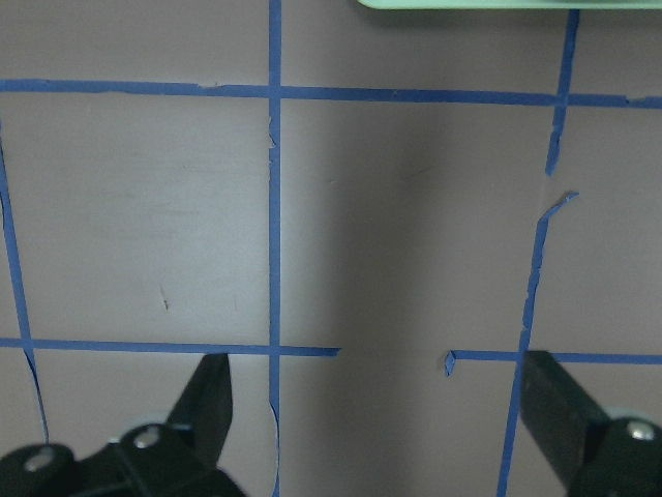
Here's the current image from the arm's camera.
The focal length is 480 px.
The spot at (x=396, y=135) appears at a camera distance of 41.0 cm.
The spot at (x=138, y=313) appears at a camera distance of 45.9 cm.
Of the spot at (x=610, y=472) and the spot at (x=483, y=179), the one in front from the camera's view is the spot at (x=610, y=472).
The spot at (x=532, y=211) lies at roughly 42.8 cm from the camera.
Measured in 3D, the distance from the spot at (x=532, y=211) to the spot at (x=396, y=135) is 13.9 cm.
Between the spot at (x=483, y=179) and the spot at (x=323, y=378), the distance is 24.2 cm.
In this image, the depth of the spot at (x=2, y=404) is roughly 48.7 cm.
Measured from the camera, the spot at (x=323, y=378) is 47.7 cm away.
